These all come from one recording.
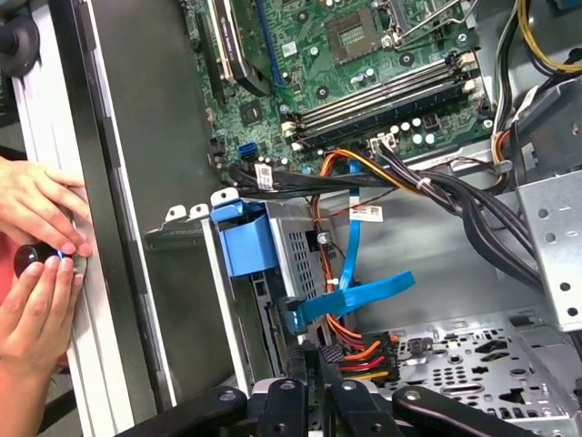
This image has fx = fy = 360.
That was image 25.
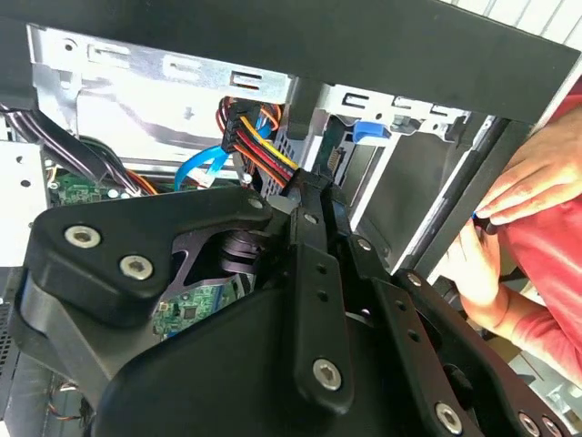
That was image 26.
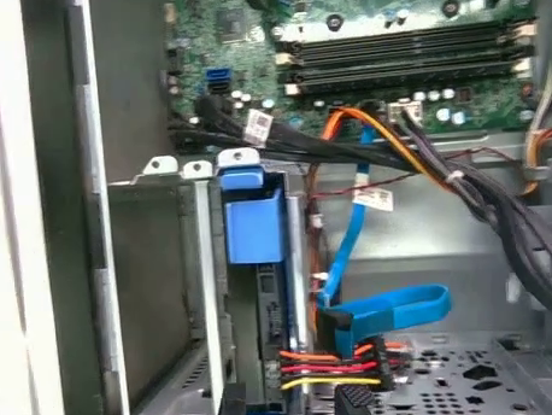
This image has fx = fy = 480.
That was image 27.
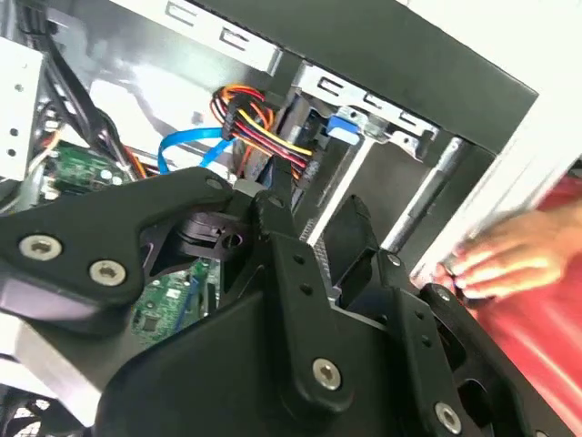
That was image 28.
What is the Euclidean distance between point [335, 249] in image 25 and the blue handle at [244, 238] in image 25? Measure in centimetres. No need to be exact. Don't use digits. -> twelve centimetres
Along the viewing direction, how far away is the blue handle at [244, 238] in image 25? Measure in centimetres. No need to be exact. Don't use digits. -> twenty centimetres
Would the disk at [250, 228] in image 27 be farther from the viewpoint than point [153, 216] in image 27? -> no
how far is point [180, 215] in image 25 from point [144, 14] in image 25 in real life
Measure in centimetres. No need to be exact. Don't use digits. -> twenty centimetres
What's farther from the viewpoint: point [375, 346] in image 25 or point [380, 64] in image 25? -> point [380, 64] in image 25
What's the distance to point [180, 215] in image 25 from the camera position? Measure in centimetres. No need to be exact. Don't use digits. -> twenty-one centimetres
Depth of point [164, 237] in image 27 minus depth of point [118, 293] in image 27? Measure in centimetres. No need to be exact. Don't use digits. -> eight centimetres
